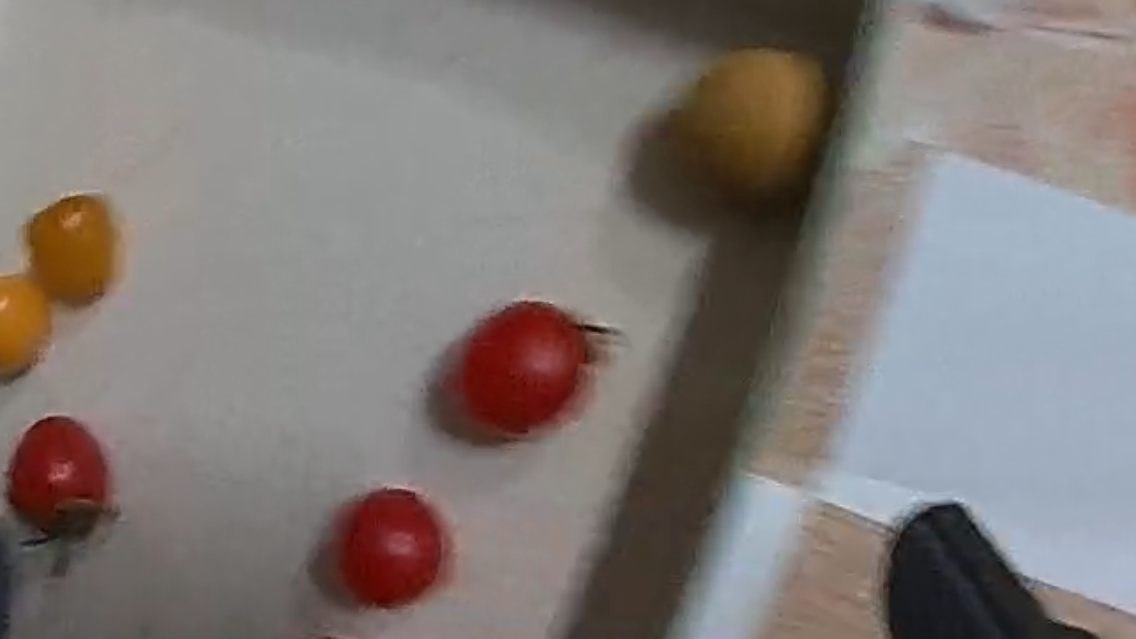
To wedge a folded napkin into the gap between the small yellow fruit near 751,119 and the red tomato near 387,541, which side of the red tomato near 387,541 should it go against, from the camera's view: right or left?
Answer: right
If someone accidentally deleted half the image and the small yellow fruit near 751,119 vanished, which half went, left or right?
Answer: right
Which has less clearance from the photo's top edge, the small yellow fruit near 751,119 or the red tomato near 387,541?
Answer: the small yellow fruit
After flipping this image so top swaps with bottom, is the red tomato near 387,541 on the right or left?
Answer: left
